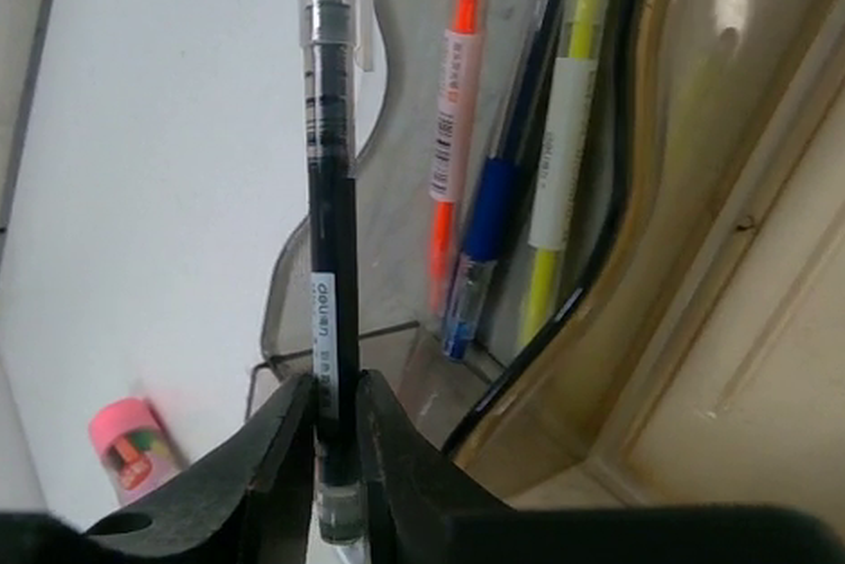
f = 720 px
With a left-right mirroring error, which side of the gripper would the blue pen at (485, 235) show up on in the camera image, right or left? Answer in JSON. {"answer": "left"}
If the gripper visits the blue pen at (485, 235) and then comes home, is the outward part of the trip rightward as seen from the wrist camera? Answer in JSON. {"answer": "yes"}
